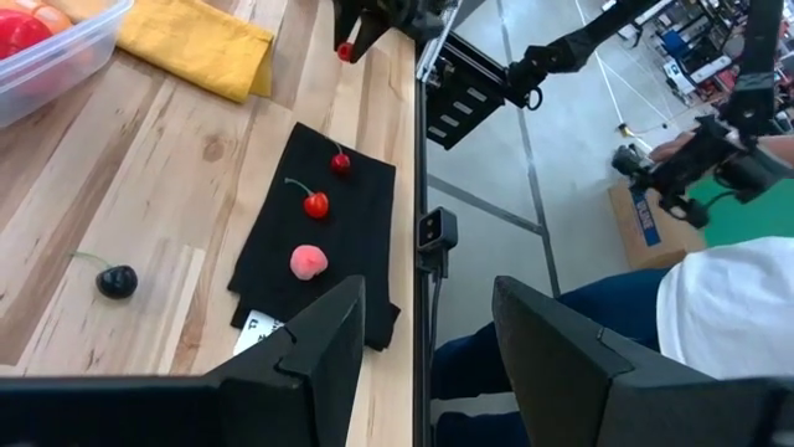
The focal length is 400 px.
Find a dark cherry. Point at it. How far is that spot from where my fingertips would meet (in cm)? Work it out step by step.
Where the fingertips would meet: pixel (436, 297), depth: about 11.0 cm
Dark cherry: pixel (117, 279), depth: about 29.9 cm
Ahead = object depth - fingertip depth = 29.9 - 11.0 = 18.9 cm
Right of the fingertips: about -22.2 cm
Down from the fingertips: about 2.1 cm
Straight-line distance = sqrt(ahead^2 + right^2 + down^2) = sqrt(18.9^2 + (-22.2)^2 + 2.1^2) = 29.2 cm
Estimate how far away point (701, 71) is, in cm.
499.7
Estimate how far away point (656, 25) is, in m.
5.971
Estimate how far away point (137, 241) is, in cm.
33.3
